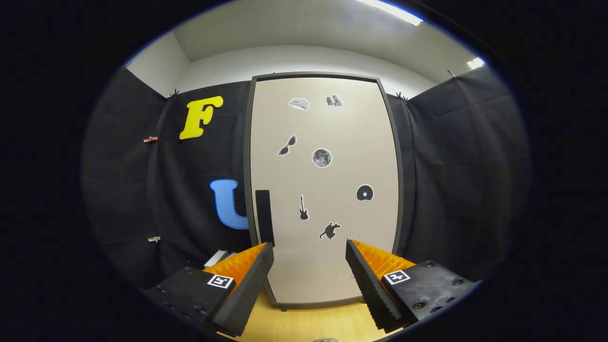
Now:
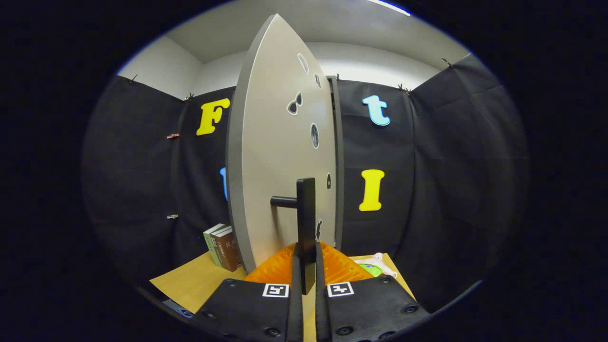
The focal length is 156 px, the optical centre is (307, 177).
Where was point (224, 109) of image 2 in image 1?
[216, 108]
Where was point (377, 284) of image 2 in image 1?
on the gripper
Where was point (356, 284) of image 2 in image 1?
on the gripper
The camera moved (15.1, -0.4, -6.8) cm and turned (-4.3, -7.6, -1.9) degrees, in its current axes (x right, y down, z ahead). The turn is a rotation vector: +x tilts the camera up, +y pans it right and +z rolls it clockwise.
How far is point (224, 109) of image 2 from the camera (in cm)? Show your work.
Match in image 1: (216, 108)
Lens distortion: too large to triangulate
Depth by eye ≈ 89.0 cm
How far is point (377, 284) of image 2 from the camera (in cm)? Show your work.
Match in image 1: it moves with the camera, so can't triangulate
Depth by eye ≈ 6.1 cm
